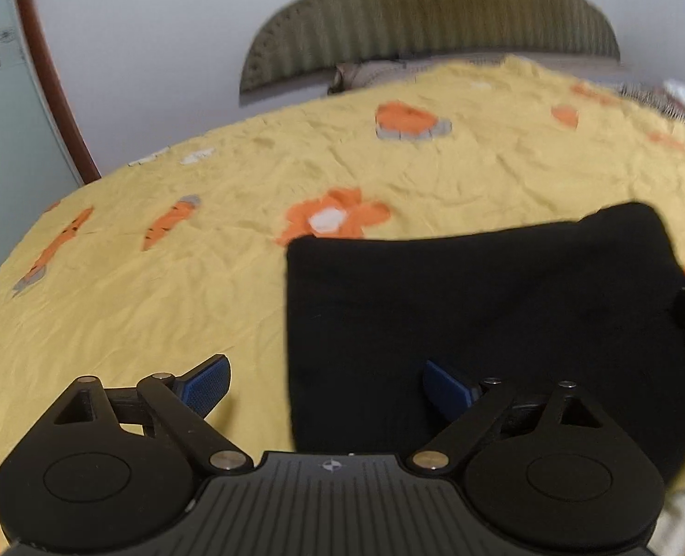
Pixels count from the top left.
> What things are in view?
A bed with a patterned yellow cover, a folded black cloth item, a striped headboard, a wall, part of a door and a black gripper are in view.
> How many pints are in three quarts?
There are six pints in three quarts.
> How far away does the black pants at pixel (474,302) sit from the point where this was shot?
~7.1 inches
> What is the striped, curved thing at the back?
It looks like the headboard of a bed.
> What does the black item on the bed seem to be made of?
Soft fabric
